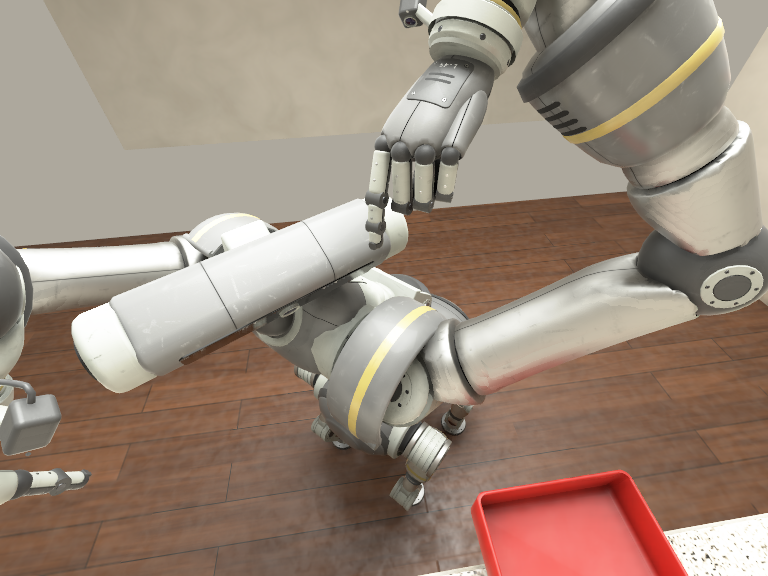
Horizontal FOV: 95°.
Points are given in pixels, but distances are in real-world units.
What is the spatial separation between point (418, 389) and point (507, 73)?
12.383 feet

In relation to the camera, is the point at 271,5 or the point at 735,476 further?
the point at 271,5

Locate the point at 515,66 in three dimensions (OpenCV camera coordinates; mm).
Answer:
(1223, -2060, 3288)

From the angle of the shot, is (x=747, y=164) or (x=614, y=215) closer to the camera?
(x=747, y=164)

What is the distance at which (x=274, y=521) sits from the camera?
1.195m

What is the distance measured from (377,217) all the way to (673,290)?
0.261m

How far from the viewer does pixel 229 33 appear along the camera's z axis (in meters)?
2.833

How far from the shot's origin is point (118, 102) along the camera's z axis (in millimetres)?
3060

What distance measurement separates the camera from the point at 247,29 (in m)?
2.831

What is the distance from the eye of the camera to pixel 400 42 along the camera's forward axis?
119.41 inches

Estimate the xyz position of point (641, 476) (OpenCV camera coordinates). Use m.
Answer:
(0.929, 0.680, 1.275)

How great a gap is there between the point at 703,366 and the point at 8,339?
7.162ft

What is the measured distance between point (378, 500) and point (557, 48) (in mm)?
1353

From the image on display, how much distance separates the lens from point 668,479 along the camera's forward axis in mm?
1267

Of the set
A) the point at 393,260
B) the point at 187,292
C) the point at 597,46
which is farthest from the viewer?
the point at 393,260

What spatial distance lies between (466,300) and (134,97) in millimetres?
3314

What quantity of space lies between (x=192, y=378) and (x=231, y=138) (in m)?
2.645

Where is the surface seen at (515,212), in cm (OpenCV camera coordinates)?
(92.5, -53.1, 248.7)

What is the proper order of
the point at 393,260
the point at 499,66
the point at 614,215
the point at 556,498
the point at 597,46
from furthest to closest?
the point at 614,215
the point at 393,260
the point at 556,498
the point at 499,66
the point at 597,46

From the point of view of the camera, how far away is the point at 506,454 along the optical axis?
1.336 meters

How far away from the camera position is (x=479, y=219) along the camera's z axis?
7.985ft

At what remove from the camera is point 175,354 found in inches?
12.73

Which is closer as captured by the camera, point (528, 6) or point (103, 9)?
point (528, 6)
